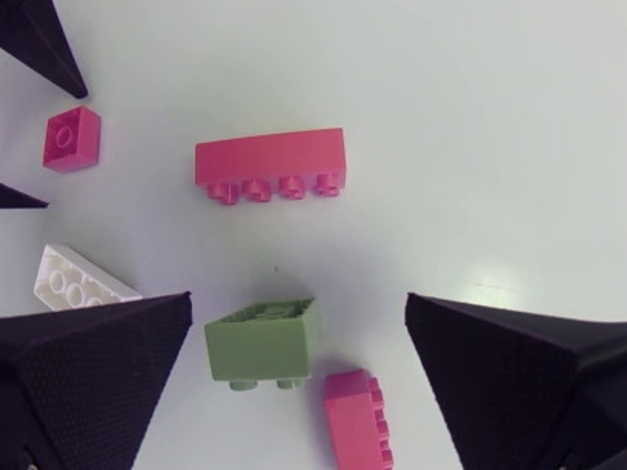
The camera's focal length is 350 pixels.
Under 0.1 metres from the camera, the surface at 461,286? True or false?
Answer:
False
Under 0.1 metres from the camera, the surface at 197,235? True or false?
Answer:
False
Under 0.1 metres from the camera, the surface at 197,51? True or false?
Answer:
False
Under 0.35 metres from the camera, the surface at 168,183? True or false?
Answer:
True
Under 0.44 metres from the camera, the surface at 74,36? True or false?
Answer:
True
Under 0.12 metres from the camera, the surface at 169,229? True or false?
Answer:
False
